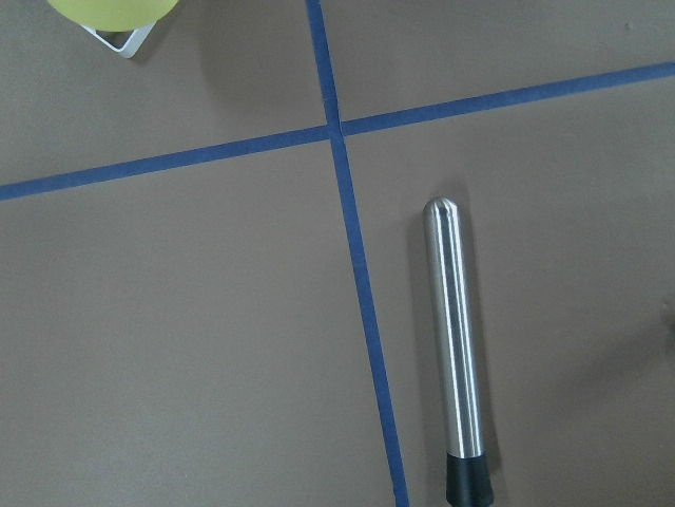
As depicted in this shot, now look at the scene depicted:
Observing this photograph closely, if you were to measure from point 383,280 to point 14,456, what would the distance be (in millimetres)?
296

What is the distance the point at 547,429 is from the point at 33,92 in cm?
42.8

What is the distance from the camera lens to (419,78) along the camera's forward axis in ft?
1.085

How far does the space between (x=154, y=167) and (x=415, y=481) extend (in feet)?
0.943

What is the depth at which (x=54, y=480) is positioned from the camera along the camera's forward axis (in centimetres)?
35.4

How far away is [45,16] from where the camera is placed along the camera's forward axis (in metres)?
0.328

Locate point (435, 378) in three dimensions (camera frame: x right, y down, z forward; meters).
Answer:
(0.069, 0.086, 0.348)

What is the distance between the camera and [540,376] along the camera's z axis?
0.347 metres

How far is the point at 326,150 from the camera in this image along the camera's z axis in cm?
33.5

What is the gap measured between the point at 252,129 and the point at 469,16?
0.164 metres

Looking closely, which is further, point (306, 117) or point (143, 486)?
point (143, 486)

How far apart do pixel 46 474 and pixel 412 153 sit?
34.8 centimetres

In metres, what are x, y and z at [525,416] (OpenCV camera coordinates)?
(0.134, 0.114, 0.349)

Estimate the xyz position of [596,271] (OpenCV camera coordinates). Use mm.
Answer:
(180, 11, 341)

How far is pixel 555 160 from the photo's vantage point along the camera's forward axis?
0.335 metres

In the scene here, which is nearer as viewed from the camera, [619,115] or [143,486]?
[619,115]

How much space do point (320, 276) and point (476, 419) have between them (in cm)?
14.4

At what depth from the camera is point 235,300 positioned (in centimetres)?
34.3

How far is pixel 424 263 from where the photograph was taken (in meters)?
0.341

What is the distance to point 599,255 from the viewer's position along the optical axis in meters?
0.340
